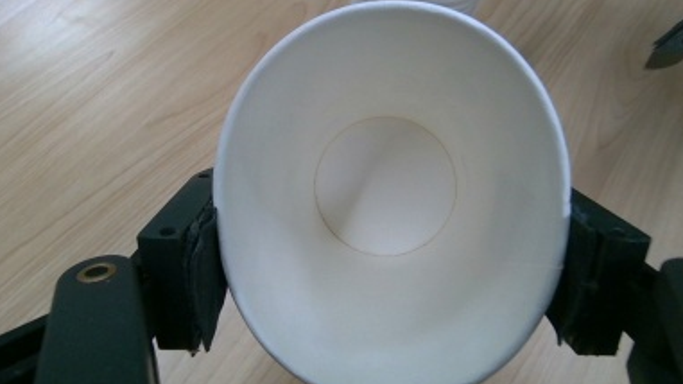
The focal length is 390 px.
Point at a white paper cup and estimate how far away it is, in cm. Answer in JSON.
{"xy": [391, 178], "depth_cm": 11.1}
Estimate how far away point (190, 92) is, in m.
0.23
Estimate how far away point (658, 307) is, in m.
0.06
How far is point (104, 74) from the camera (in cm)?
23.4
